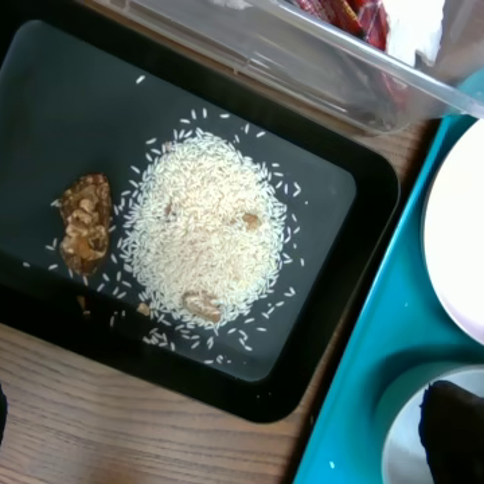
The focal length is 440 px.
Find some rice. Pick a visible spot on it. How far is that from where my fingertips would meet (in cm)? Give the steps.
Where the fingertips would meet: at (210, 397), depth ~ 9.5 cm
Rice: at (206, 187), depth ~ 29.1 cm
Ahead = object depth - fingertip depth = 29.1 - 9.5 = 19.6 cm
Right of the fingertips ~ -0.5 cm
Down from the fingertips ~ -7.1 cm
Total distance = sqrt(ahead**2 + right**2 + down**2) = sqrt(19.6**2 + (-0.5)**2 + (-7.1)**2) = 20.9 cm
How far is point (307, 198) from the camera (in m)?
0.301
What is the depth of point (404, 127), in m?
0.292
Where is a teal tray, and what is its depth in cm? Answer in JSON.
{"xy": [406, 335], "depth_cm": 32.1}
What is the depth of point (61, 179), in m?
0.284
